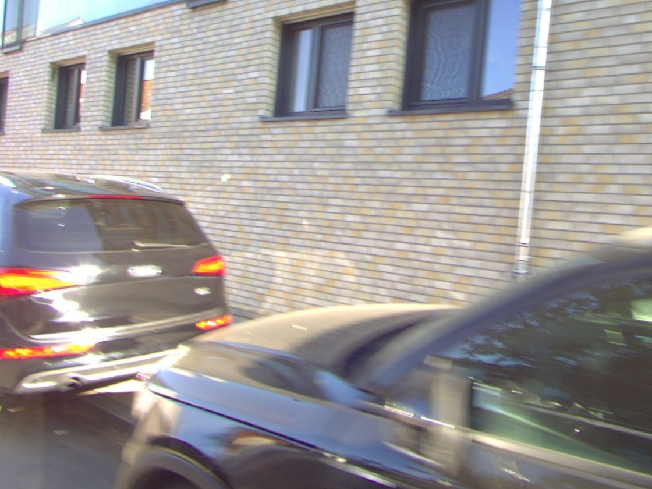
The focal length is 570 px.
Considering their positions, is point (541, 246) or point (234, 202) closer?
point (541, 246)

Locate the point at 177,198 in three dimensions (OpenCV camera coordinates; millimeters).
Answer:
(-2111, -642, 8602)

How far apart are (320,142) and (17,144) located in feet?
26.8

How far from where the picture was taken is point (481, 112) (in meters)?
5.34

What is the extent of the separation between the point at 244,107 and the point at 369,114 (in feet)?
6.94

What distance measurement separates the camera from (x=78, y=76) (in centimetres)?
1129

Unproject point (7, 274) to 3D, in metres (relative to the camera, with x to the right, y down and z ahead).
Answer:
(-1.89, 0.17, 3.69)

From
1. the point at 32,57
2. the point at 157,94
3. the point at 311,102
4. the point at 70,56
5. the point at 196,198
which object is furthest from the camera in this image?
the point at 32,57

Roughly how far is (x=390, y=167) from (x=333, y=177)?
2.64 ft

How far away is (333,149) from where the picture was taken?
665 centimetres

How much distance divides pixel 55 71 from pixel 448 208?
30.2 feet

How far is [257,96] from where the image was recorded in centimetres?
753

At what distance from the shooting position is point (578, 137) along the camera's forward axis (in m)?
4.72

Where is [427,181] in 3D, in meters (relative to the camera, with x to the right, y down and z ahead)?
(1.04, -0.61, 5.77)

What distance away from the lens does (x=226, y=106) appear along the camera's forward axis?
794 cm

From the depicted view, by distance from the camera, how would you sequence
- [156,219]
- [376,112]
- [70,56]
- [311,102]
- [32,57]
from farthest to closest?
[32,57] → [70,56] → [311,102] → [376,112] → [156,219]

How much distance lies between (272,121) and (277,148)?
0.33 meters

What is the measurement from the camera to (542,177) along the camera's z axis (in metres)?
4.95

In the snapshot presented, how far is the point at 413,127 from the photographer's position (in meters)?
5.86

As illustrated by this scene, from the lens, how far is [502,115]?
5.23 m

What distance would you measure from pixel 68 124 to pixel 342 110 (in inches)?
285

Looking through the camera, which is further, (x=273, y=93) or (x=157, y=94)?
(x=157, y=94)

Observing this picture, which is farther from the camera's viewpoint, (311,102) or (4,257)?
(311,102)
